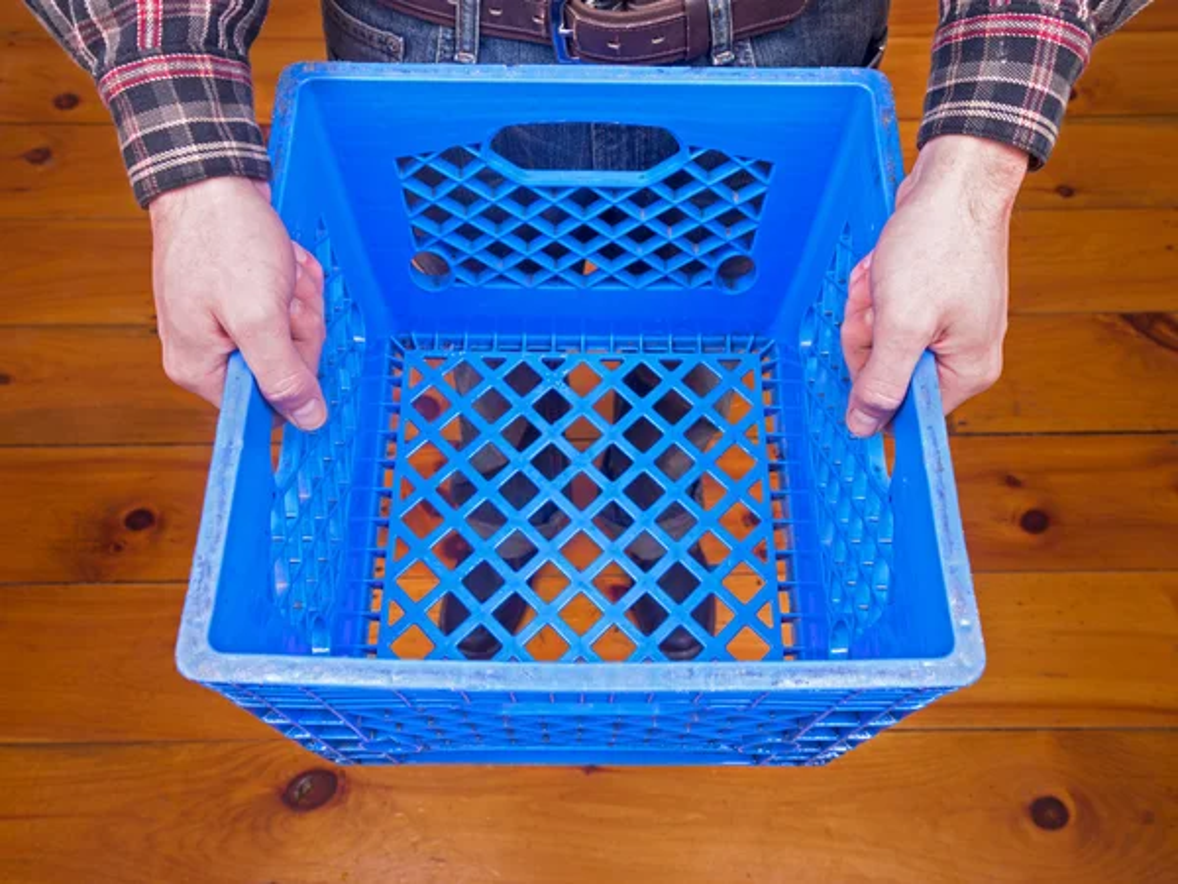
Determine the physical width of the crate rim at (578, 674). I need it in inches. 11.2
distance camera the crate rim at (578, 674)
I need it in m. 0.586
